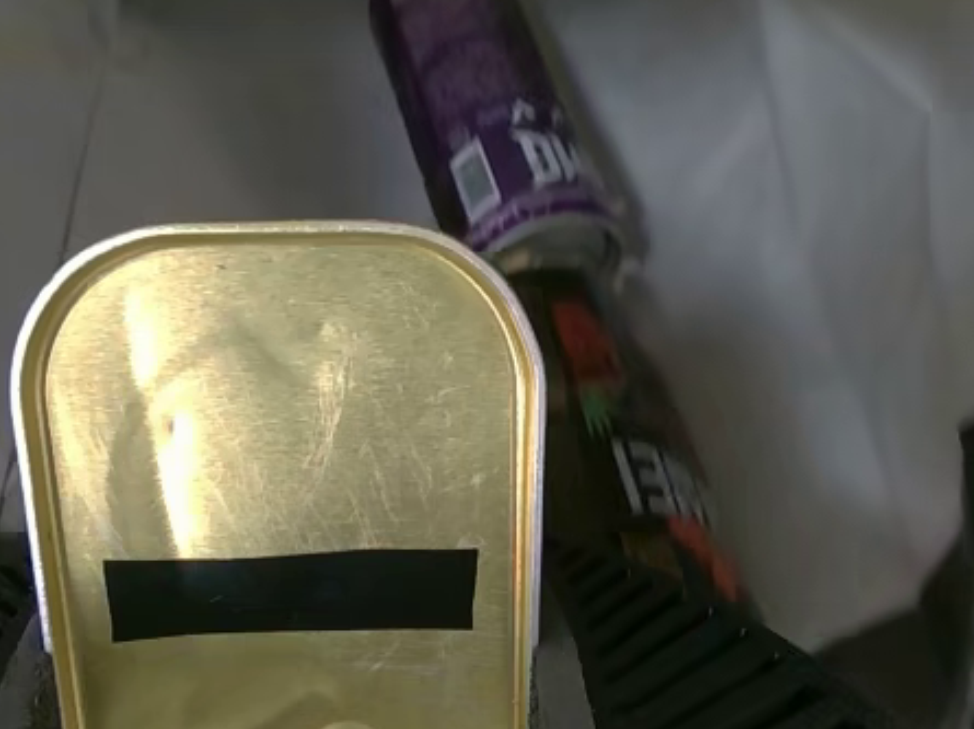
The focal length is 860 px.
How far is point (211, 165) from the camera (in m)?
0.37
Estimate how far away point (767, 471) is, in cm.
27.2
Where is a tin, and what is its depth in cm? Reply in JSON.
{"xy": [292, 476], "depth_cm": 9.1}
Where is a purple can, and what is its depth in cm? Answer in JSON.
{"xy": [495, 103], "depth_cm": 28.3}
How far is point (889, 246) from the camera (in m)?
0.29
